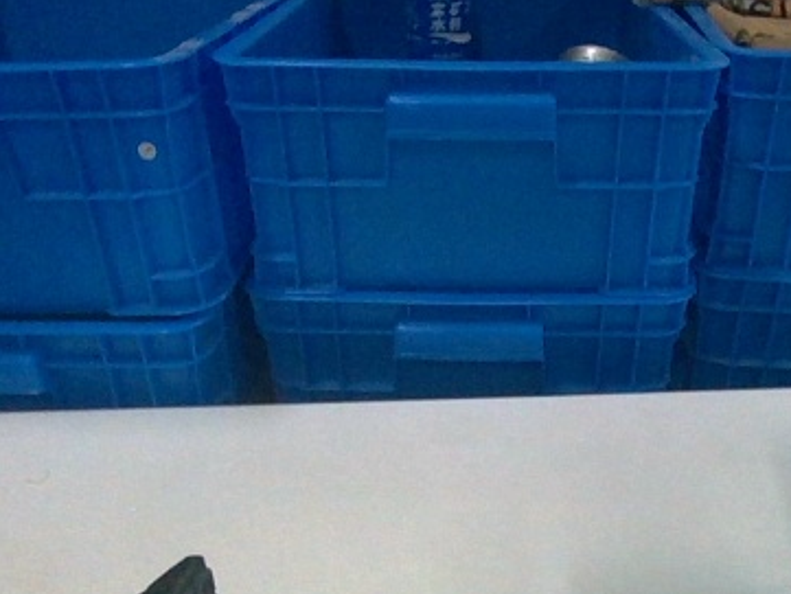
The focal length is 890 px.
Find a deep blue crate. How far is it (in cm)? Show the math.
Pixel: (518, 169)
Edge pixels: (244, 131), (702, 131)
Size in the image = 702 - 244 = 458 px
True size ≈ 28.5 cm
Distance from the camera = focal length × true size / size in the image = 890 × 28.5 / 458 = 55.4 cm
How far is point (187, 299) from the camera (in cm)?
56.0
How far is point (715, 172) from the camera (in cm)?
62.5
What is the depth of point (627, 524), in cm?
48.4
